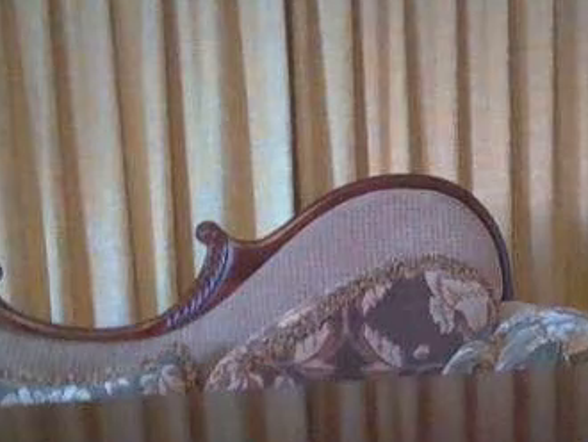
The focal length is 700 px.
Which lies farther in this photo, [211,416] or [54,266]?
[54,266]

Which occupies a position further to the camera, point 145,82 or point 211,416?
point 145,82

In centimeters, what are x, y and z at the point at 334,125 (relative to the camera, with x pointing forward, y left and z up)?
(243.7, -14.6, 32.2)

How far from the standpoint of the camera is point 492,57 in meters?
2.458

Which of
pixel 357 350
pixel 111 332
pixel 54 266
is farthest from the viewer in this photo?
pixel 54 266

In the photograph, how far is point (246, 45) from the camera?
240.0 cm

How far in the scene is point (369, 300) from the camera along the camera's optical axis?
5.265 ft

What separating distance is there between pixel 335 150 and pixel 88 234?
0.865 meters

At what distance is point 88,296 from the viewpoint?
95.02 inches

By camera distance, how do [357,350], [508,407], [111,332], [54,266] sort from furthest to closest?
[54,266], [111,332], [357,350], [508,407]

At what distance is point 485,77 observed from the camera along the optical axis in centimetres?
246.0

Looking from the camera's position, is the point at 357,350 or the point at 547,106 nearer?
the point at 357,350

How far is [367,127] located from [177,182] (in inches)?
26.50

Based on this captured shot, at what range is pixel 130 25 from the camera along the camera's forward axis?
2.391 m

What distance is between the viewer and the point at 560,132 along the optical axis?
2.477 meters

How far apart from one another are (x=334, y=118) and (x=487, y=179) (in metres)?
0.581

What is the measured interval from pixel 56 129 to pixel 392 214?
3.851 ft

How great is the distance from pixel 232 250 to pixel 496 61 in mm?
1222

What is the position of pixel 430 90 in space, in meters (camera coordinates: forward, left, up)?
(2.468, -0.484, 0.457)

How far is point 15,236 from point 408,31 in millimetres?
1472

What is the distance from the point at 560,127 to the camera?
8.126ft

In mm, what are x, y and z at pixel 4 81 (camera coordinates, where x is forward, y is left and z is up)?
(2375, 894, 430)

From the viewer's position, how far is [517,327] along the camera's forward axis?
1560 millimetres
